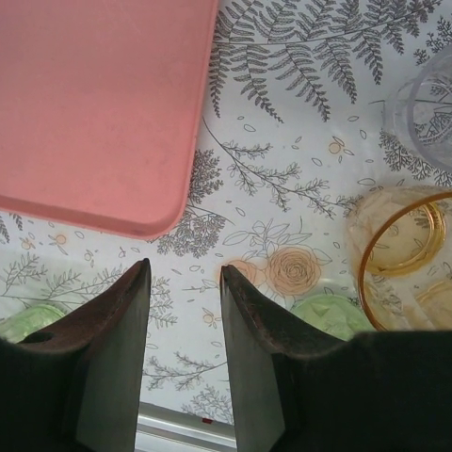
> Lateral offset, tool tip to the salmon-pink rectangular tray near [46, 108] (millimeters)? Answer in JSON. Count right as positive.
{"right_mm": -106}
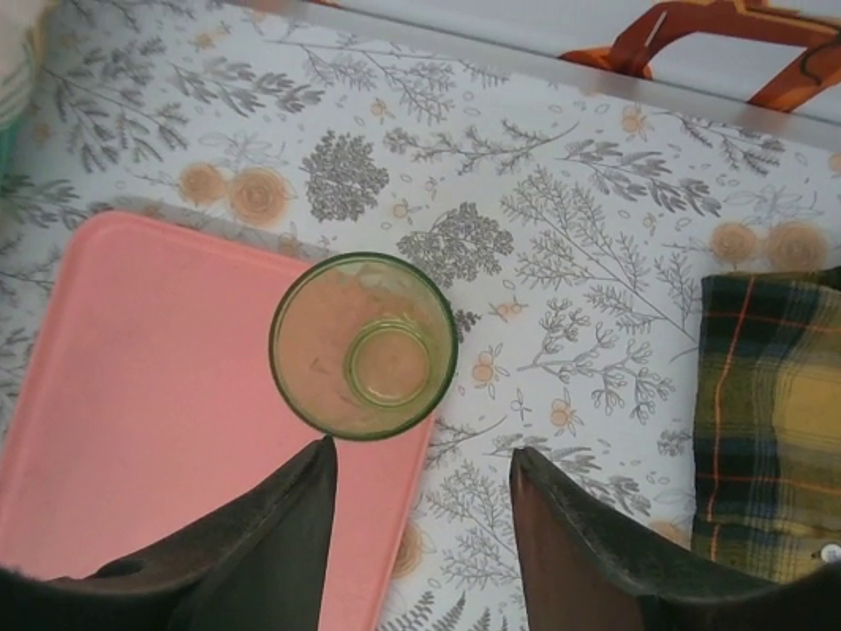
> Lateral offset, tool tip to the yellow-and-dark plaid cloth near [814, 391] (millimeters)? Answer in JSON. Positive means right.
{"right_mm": 239}
